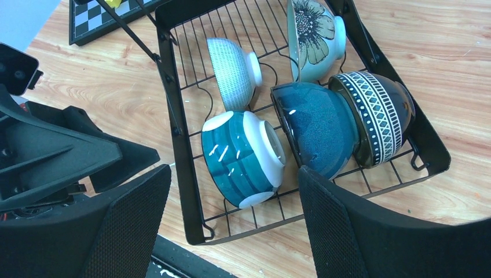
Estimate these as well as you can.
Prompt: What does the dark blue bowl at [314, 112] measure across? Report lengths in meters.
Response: roughly 0.068 m

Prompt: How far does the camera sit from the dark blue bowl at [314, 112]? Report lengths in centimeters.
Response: roughly 23.7 cm

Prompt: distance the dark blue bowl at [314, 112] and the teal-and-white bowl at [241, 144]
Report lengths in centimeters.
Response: roughly 7.7 cm

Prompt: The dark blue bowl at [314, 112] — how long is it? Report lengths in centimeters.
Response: roughly 10.1 cm

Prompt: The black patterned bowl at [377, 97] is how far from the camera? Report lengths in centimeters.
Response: roughly 23.2 cm

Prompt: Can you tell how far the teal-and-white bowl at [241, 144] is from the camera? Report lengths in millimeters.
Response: roughly 247 mm

